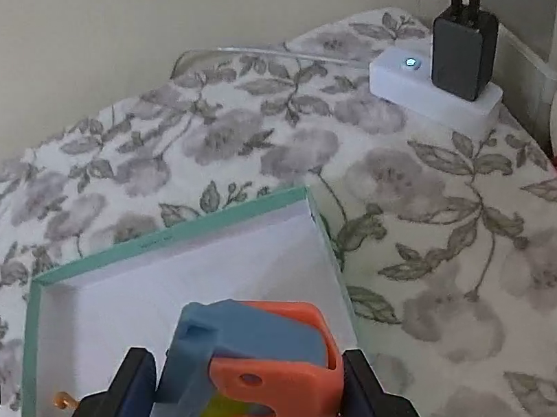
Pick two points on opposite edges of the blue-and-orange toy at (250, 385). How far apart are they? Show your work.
Physical size ~ 4.6 cm
Endpoints: (162, 372), (340, 400)
Apparent size = sqrt((340 - 162)**2 + (400 - 372)**2) = 180 px
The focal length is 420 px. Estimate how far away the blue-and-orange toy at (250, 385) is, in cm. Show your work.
Distance from the camera = focal length * physical size / apparent size = 420 * 4.6 / 180 = 10.7 cm
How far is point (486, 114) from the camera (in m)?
0.278
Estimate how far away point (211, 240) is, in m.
0.314
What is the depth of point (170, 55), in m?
0.464
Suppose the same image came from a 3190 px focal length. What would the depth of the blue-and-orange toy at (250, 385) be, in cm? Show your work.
Distance from the camera = focal length * physical size / apparent size = 3190 * 4.6 / 180 = 81.5 cm
